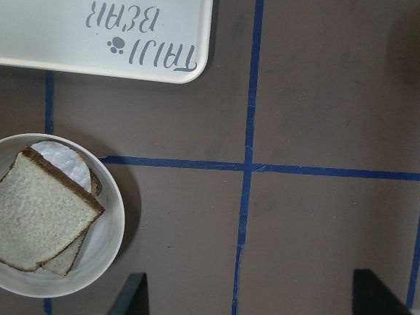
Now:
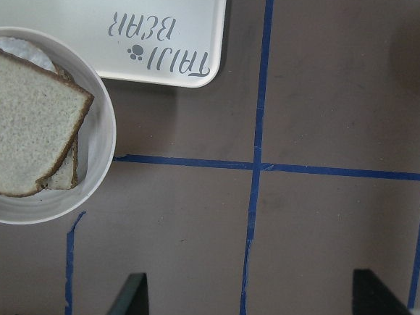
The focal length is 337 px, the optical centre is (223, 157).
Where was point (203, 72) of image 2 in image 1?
[190, 66]
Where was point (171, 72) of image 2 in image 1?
[155, 66]
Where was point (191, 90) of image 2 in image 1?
[177, 86]
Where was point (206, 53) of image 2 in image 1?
[192, 46]
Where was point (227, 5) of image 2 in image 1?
out of view
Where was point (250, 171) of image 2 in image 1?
[241, 173]
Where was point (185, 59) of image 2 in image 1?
[170, 53]
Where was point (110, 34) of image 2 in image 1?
[88, 25]
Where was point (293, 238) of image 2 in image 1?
[287, 242]
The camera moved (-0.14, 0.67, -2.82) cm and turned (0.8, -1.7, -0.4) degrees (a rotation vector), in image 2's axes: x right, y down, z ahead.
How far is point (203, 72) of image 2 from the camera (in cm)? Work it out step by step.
Same point in image 1: (190, 66)
Lens distortion: small
Corrected for the turn = (190, 66) rotated by (-0.8, 1.7, 0.4) degrees = (201, 71)
Parallax in x = 201 - 203 = -2 px, too small to triangulate
Depth by eye: about 43.7 cm
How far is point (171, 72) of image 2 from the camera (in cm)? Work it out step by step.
Same point in image 1: (155, 66)
Lens distortion: small
Corrected for the turn = (155, 66) rotated by (-0.8, 1.7, 0.4) degrees = (166, 71)
Parallax in x = 166 - 171 = -5 px, too small to triangulate
Depth by eye: about 43.6 cm
